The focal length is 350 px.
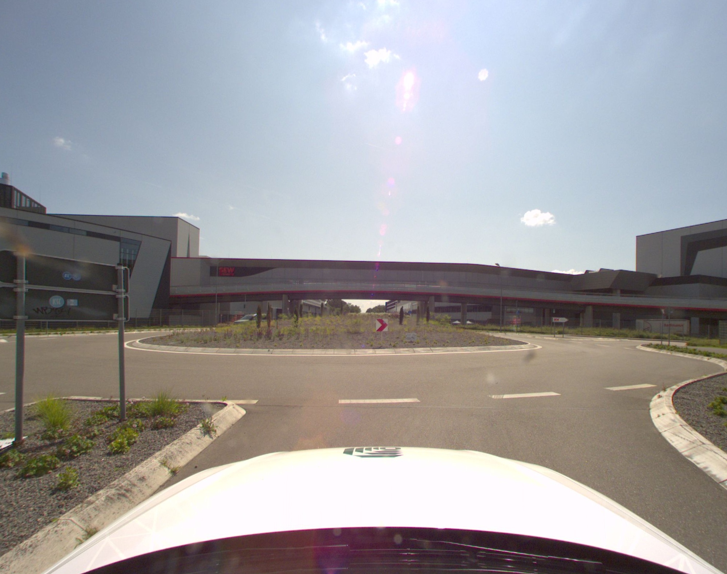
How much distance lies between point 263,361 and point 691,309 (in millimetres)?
61948

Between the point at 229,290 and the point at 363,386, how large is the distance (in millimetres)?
55857

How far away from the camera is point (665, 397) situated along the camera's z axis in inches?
241

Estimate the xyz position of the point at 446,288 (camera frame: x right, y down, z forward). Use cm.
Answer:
(1374, 23, 5820)

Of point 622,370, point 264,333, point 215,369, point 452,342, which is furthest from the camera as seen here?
point 264,333

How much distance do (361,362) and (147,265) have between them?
54.8m

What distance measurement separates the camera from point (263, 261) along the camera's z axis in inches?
2775

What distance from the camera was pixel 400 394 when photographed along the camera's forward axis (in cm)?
670

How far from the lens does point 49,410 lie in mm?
4971

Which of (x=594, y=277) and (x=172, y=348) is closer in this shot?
(x=172, y=348)

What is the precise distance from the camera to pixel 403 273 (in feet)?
233

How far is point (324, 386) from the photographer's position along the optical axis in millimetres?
7389

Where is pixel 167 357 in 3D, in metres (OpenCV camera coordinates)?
(-6.88, 2.44, 12.30)

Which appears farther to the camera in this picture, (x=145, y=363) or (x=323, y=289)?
(x=323, y=289)

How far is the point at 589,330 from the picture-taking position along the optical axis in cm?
4525

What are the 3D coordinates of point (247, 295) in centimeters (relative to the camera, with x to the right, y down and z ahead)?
(-2001, 148, 6086)

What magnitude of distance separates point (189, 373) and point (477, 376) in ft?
24.0

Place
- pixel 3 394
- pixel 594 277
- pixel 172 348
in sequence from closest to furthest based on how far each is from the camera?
pixel 3 394 < pixel 172 348 < pixel 594 277

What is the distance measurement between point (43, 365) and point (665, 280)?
333 ft

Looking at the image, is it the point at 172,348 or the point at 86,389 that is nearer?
the point at 86,389

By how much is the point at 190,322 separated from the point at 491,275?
56.8 m

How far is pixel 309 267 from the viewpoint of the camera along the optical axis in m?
71.1

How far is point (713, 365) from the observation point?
1297cm
